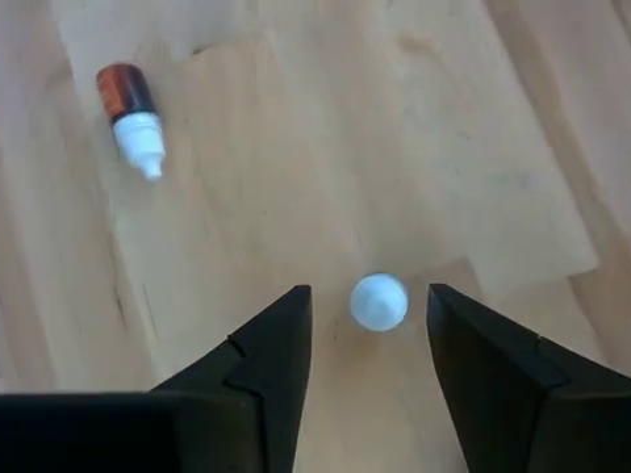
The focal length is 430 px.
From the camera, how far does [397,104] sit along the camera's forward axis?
171mm

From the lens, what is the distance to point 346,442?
0.162 m

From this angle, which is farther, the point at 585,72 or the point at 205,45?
the point at 205,45

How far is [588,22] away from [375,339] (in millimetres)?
148

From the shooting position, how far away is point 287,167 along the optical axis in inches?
6.97

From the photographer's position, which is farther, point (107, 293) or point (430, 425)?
point (107, 293)

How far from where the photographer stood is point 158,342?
0.180 metres

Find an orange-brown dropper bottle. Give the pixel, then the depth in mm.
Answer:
[132,111], 174 mm

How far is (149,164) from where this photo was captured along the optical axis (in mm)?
175

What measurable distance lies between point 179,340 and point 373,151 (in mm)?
110

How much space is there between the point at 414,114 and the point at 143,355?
148 millimetres

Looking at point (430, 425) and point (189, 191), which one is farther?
point (189, 191)

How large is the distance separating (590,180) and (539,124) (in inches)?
1.12

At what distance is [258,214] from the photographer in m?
0.177

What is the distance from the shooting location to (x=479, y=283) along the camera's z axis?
0.519 feet

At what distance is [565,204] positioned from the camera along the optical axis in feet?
0.508

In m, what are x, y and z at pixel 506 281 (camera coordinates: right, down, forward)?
(0.071, 0.017, 0.156)

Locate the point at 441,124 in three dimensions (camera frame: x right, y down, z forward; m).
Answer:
(0.050, -0.044, 0.167)
